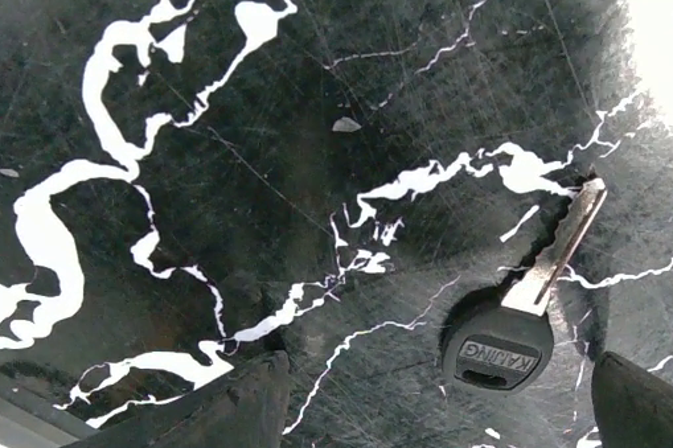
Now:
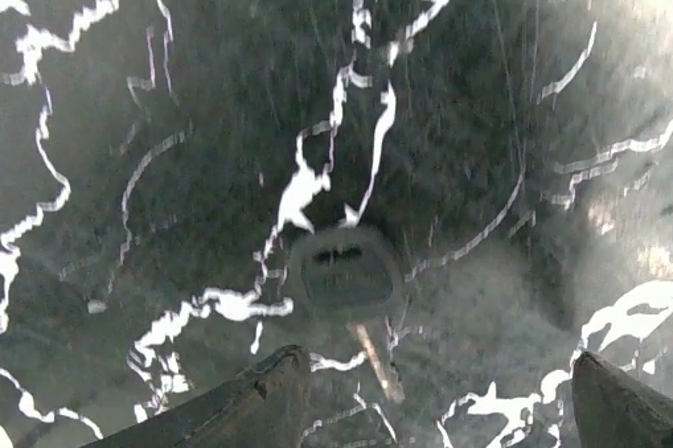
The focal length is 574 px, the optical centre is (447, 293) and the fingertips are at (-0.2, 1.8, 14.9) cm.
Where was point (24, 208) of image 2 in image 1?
out of view
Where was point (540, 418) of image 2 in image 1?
out of view
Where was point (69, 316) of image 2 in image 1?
[297, 129]
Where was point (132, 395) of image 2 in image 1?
[301, 268]
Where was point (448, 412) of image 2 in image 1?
[657, 365]
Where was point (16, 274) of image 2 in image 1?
[268, 40]
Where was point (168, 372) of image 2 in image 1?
[375, 244]
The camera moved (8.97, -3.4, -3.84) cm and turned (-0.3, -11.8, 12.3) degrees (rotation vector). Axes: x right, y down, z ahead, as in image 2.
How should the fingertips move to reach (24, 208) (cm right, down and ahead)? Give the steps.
In image 1: out of view, so can't triangulate
Estimated depth: about 13.1 cm
Right of the camera: about -9.8 cm
Down from the camera: about -2.0 cm
Offset = (right, down, depth) - fingertips = (-9.8, -2.0, 13.1) - (-0.2, 1.8, 14.9) = (-9.6, -3.8, -1.8) cm
Between the fingers? no
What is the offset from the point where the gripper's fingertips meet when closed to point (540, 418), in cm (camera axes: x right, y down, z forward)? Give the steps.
In image 1: out of view, so can't triangulate
Estimated depth: about 18.2 cm
Right of the camera = (x - centre x) * depth / focal length = (540 - 447) * 18.2 / 574 = 2.9 cm
Down from the camera = (y - centre y) * depth / focal length = (418 - 293) * 18.2 / 574 = 4.0 cm
Offset = (right, down, depth) - fingertips = (2.9, 4.0, 18.2) - (-0.2, 1.8, 14.9) = (3.1, 2.2, 3.3) cm
Between the fingers? no
